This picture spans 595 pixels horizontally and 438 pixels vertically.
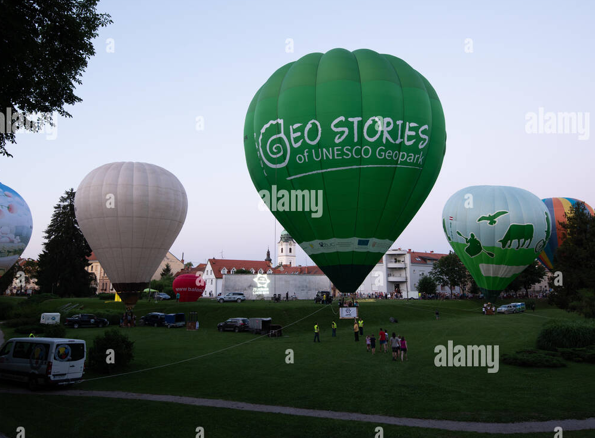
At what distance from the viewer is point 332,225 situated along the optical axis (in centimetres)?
2265

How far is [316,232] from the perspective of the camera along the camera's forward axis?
23.2 meters

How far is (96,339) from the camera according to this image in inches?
887

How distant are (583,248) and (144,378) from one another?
38.8 meters

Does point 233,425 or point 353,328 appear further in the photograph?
point 353,328

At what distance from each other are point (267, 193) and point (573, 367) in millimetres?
17644

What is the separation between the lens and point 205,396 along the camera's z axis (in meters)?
16.4

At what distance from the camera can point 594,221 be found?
40.9 meters

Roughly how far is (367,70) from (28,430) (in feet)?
65.3

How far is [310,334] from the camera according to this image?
38.7 metres

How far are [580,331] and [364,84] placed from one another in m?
19.5

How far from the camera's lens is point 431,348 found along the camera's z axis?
93.9 ft

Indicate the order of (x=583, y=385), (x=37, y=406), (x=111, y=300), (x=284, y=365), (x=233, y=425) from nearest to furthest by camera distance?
(x=233, y=425) → (x=37, y=406) → (x=583, y=385) → (x=284, y=365) → (x=111, y=300)

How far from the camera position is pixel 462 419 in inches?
529

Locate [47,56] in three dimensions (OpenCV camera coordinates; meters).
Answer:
(-8.39, -5.45, 15.24)

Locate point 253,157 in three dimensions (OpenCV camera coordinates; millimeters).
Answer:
(-2406, -3369, 24922)

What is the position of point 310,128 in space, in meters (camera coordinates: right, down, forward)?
(0.65, -4.36, 22.07)

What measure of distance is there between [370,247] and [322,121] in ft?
21.9

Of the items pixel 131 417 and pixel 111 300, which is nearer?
pixel 131 417

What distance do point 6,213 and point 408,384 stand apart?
3875cm

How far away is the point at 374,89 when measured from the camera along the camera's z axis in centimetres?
2202

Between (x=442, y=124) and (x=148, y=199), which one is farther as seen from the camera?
(x=148, y=199)

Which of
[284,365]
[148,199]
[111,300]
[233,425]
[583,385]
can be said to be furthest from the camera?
[111,300]
